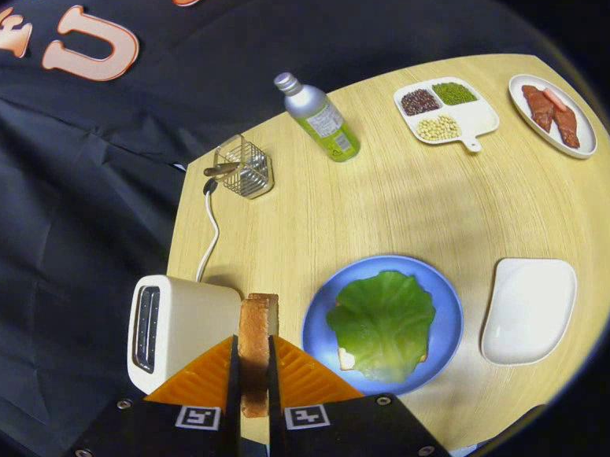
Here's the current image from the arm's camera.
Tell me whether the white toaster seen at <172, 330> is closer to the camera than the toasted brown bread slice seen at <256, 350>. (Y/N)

N

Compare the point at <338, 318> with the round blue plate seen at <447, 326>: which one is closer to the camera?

It looks like the round blue plate seen at <447, 326> is nearer.

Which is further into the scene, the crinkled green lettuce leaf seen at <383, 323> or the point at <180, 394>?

The crinkled green lettuce leaf seen at <383, 323>, I'd say.

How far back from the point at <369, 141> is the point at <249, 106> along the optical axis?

Roughly 250mm.

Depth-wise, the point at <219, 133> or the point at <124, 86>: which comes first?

The point at <124, 86>.

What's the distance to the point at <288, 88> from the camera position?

The camera is 287mm from the point at <288, 88>.

